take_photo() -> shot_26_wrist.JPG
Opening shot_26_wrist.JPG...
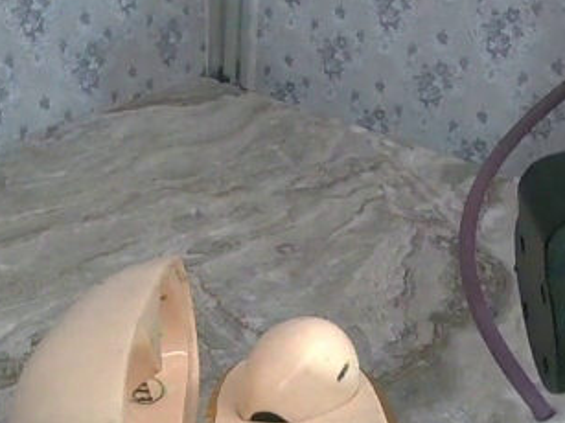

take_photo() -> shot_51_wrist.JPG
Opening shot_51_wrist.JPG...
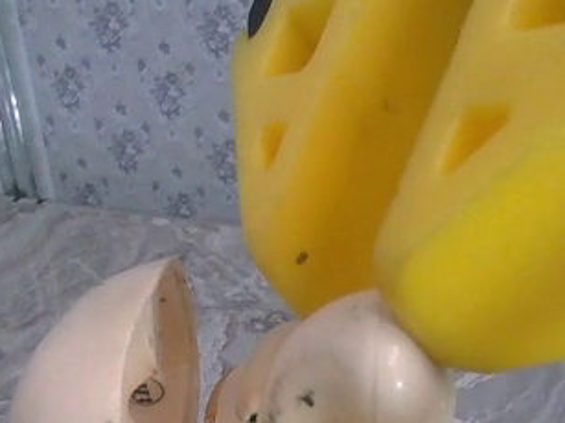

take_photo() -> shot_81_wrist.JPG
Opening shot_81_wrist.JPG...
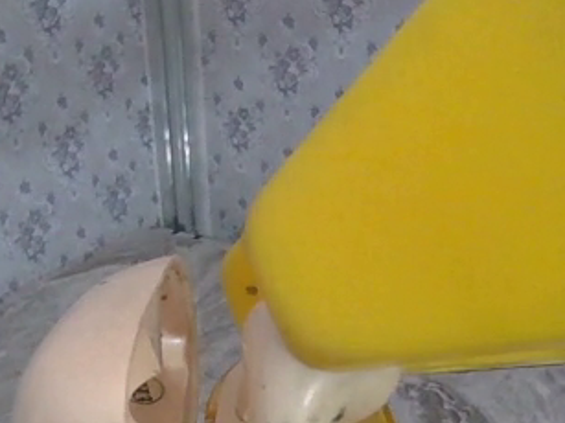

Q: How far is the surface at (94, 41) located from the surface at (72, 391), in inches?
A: 27.2 inches
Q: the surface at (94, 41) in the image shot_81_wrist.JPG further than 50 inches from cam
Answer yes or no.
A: No
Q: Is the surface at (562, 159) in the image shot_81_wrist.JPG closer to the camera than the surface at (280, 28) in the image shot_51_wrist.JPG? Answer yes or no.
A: Yes
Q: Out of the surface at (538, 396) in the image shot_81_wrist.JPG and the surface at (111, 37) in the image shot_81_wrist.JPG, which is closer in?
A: The surface at (538, 396) in the image shot_81_wrist.JPG
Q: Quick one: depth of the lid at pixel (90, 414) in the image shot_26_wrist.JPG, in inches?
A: 2.3 inches
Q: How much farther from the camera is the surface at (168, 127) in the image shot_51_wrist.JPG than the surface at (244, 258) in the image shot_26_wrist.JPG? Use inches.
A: 10.3 inches
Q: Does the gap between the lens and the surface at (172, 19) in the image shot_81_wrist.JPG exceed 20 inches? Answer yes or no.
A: Yes
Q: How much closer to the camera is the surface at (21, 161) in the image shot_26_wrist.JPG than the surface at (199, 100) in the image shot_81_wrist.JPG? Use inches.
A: 7.5 inches
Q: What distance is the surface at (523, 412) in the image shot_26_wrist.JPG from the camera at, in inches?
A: 15.2 inches
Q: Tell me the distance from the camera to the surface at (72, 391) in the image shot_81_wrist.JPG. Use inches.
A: 2.3 inches
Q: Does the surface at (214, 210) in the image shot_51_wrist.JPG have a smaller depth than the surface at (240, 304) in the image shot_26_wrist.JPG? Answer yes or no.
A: No
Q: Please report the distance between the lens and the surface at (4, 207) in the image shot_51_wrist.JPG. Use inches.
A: 29.3 inches
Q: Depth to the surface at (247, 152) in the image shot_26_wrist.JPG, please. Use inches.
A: 25.6 inches
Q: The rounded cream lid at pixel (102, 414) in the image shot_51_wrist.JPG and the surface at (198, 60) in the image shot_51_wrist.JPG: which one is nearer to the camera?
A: The rounded cream lid at pixel (102, 414) in the image shot_51_wrist.JPG
